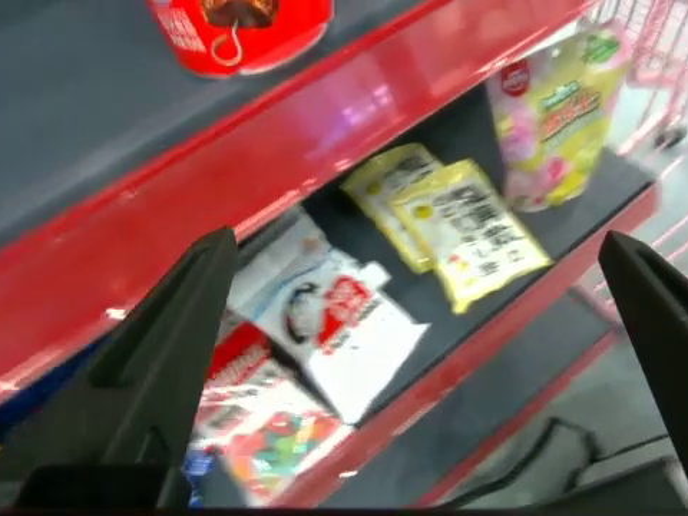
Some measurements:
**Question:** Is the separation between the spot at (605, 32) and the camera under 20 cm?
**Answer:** No

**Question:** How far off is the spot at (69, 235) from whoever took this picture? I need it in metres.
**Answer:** 0.162 m

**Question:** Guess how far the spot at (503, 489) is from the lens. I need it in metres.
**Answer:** 0.860 m

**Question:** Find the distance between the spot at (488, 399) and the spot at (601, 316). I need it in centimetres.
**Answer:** 29.3 cm

